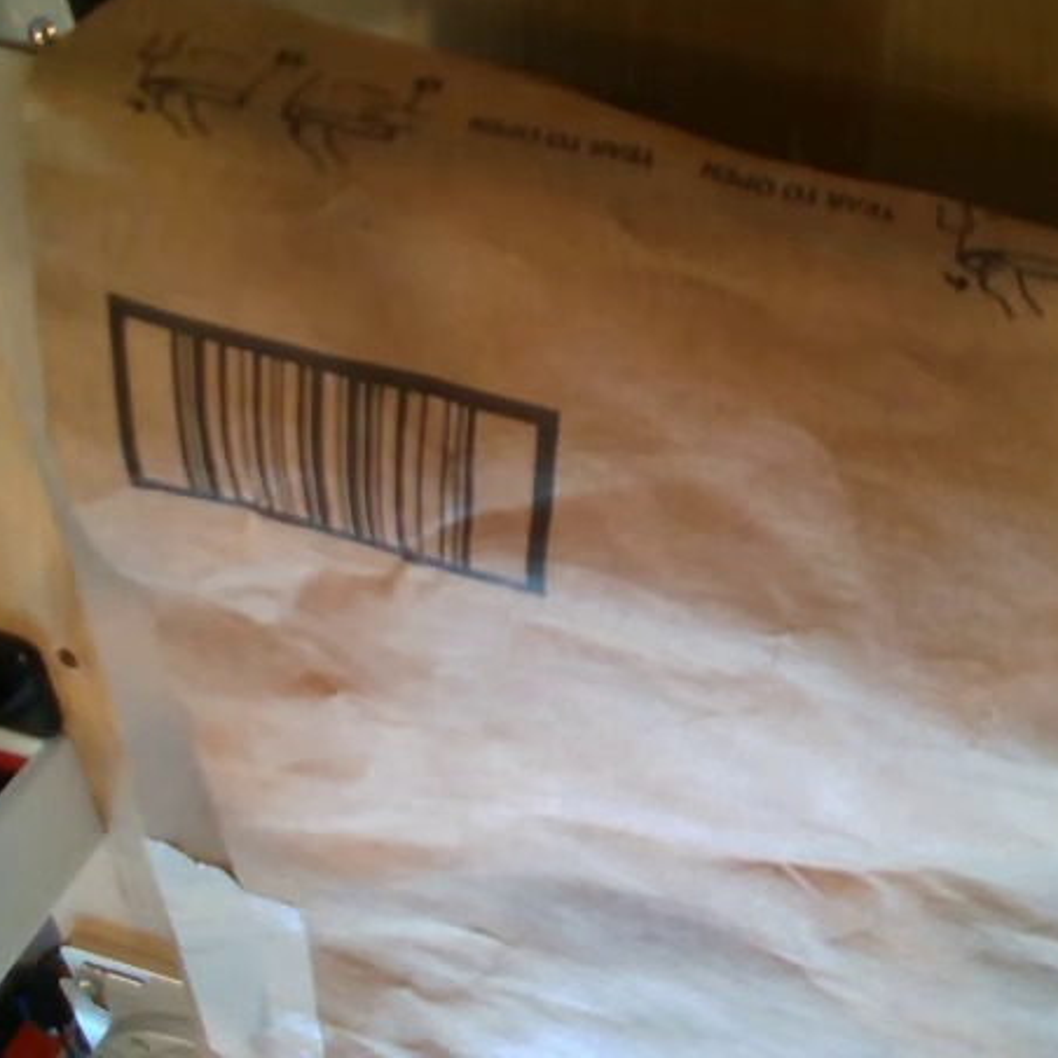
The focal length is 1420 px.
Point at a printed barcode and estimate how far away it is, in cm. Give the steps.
Position in the image: (373, 455)
Endpoints: (115, 388), (550, 503)
Apparent span = sqrt((550 - 115)**2 + (503 - 388)**2) = 450 px
Physical span ~ 7.3 cm
Distance = focal length * physical span / apparent span = 1420 * 7.3 / 450 = 23.0 cm
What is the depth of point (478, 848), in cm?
32.3
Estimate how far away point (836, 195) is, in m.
0.19
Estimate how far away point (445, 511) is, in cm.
22.1
